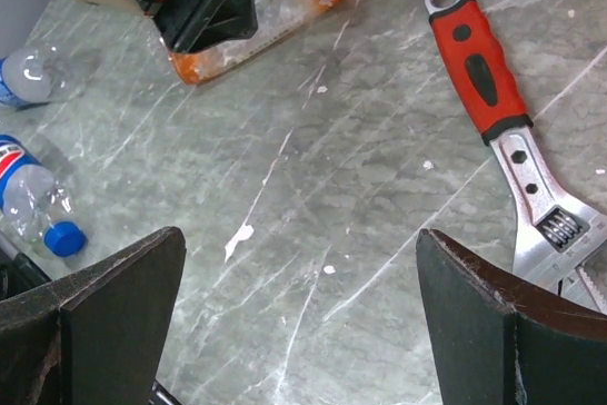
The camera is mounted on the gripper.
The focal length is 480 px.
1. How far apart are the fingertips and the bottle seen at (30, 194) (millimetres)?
414 millimetres, roughly.
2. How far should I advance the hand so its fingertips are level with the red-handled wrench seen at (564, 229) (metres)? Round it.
That'd be 0.06 metres.
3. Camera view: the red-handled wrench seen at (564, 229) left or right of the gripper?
From what I can see, right.
